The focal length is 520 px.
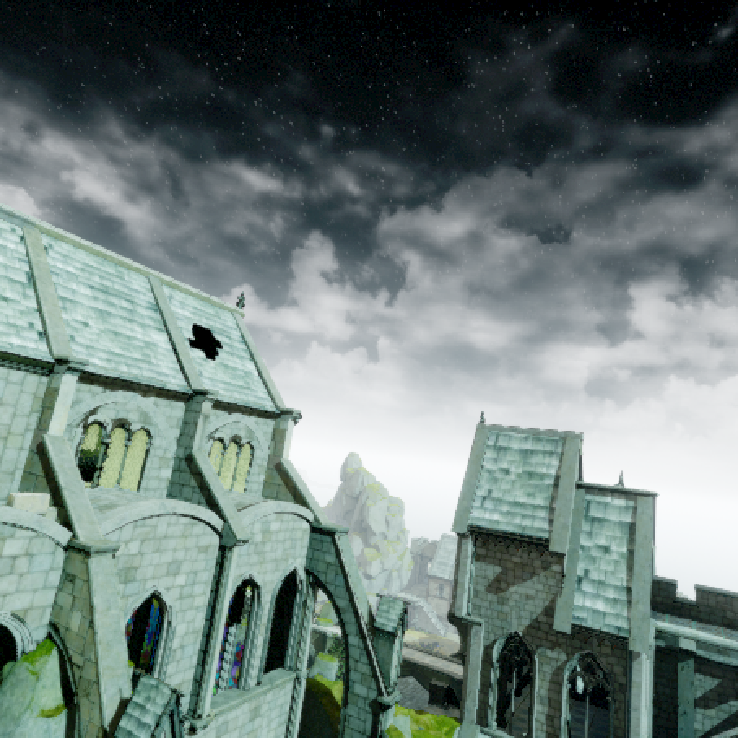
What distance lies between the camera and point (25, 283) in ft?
62.8

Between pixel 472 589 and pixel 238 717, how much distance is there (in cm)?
1157

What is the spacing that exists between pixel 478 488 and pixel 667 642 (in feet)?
35.1

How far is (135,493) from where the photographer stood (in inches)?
812

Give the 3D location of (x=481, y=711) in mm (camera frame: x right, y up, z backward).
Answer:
(5300, -15834, -24657)

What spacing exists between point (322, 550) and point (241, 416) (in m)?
7.31

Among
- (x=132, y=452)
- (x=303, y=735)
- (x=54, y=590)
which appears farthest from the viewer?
(x=132, y=452)

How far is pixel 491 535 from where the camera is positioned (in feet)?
84.4

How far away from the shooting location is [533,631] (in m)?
24.2

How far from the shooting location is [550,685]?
23456 mm

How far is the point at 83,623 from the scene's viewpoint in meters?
14.1

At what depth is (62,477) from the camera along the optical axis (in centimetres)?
1605

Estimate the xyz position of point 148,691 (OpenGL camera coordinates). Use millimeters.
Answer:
(-5107, -7517, -12689)

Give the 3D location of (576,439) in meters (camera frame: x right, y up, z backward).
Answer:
(10.72, -3.63, -26.58)

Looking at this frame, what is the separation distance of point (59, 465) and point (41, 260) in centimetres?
875

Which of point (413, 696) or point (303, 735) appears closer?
point (303, 735)

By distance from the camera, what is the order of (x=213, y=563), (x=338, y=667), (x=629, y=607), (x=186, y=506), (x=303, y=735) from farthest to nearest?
(x=338, y=667)
(x=303, y=735)
(x=629, y=607)
(x=213, y=563)
(x=186, y=506)

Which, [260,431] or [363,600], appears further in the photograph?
[260,431]

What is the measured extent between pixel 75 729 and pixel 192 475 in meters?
8.98

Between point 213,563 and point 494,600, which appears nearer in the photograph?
point 213,563

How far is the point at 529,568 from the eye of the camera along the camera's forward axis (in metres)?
24.9

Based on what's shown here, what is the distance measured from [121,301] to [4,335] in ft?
21.2

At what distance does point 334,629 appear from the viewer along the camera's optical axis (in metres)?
58.1
